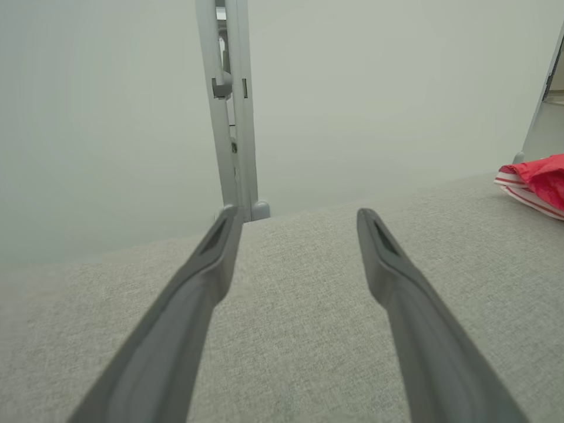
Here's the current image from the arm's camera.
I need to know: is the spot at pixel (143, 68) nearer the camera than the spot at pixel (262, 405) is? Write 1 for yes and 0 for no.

0

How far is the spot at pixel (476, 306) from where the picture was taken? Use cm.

around 20.9 centimetres

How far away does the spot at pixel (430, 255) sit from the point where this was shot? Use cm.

around 26.5 centimetres

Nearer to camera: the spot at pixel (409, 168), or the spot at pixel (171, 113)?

the spot at pixel (171, 113)

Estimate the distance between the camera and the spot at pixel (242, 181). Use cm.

around 62.8 centimetres

